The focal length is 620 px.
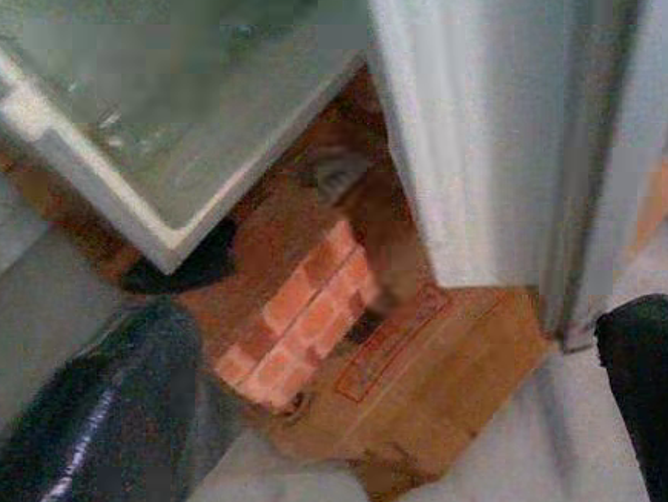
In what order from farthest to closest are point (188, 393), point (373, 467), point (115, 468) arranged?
1. point (373, 467)
2. point (188, 393)
3. point (115, 468)

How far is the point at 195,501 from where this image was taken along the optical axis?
0.722 m

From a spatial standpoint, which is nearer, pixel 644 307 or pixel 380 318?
pixel 644 307

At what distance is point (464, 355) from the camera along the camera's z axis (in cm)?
70.8

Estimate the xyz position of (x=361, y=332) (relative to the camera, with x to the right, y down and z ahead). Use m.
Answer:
(0.034, 0.100, 0.754)

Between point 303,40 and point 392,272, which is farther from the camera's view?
point 392,272

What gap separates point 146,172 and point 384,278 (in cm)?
37.1

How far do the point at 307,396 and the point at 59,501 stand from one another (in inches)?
27.07

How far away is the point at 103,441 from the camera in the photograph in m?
0.067

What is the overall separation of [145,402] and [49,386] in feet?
0.035

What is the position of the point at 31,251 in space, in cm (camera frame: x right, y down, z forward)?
(-46.4, 0.1, 98.2)

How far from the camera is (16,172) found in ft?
2.559

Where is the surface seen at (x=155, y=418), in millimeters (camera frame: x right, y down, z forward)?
(-22, 21, 78)

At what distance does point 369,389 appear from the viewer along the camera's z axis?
2.345 feet

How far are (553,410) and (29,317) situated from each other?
73.2 centimetres

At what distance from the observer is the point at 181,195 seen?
20.57 inches

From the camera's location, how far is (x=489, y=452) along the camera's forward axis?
67.2cm

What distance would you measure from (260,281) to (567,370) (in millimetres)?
366

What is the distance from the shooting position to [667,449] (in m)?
0.080

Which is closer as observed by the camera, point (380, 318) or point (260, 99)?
point (260, 99)

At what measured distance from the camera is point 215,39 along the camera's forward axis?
1.595 ft

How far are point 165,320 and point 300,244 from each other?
1.753ft

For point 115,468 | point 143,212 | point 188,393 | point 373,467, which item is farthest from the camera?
point 373,467
